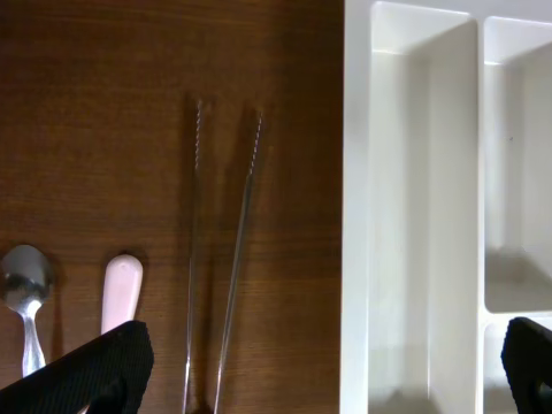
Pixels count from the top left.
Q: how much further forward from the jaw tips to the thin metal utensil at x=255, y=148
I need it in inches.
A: ~7.2 in
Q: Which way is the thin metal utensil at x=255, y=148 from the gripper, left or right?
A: left
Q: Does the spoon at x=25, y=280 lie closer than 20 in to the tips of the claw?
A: yes
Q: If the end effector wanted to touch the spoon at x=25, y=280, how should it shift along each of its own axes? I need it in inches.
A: 7.4 in to the left; 2.7 in down; 4.6 in forward
